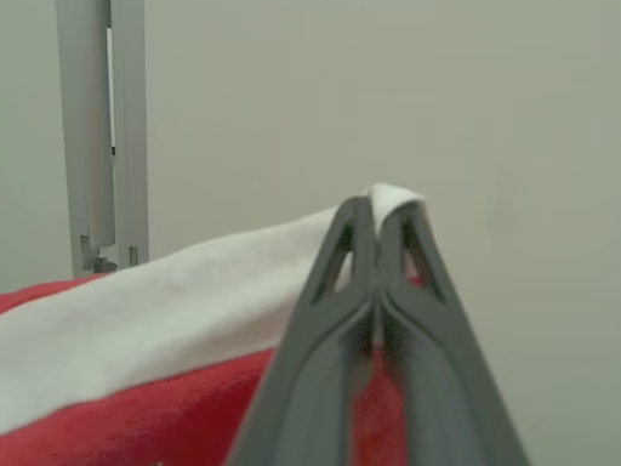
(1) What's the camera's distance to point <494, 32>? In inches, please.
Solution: Around 18.2 in
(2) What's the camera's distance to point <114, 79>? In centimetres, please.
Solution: Around 51.9 cm
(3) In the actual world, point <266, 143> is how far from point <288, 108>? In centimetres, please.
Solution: Around 3.6 cm
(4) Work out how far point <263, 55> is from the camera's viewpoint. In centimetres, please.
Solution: Around 49.6 cm
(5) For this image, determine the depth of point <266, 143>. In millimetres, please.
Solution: Around 515 mm
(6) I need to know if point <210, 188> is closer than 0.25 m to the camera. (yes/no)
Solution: No
